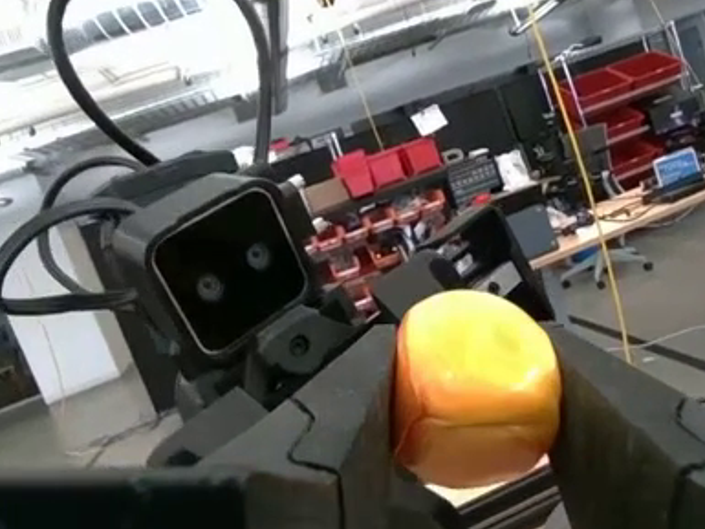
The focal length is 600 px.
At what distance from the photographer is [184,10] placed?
3945 millimetres

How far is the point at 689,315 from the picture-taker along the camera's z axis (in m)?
3.008

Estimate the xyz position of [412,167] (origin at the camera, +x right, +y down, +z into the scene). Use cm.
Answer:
(23.8, -37.7, 228.0)

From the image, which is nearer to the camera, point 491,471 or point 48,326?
point 491,471

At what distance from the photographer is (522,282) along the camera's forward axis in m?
0.222

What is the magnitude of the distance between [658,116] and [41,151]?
5073mm

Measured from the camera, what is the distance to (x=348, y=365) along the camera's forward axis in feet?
0.284

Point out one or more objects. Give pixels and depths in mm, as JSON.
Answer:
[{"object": "orange fruit", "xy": [478, 385], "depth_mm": 82}]

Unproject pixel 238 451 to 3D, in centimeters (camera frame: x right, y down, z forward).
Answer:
(-1.2, 2.0, 6.4)

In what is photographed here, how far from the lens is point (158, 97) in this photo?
15.523 feet

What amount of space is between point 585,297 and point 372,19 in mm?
2792

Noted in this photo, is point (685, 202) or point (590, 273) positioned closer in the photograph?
point (685, 202)

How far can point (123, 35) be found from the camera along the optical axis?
3.980 m

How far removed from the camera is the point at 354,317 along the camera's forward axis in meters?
0.209

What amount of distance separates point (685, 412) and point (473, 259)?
16.1cm

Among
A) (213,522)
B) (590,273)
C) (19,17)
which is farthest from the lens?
(590,273)

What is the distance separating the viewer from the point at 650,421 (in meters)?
0.066

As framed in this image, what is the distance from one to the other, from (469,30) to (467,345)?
18.196ft
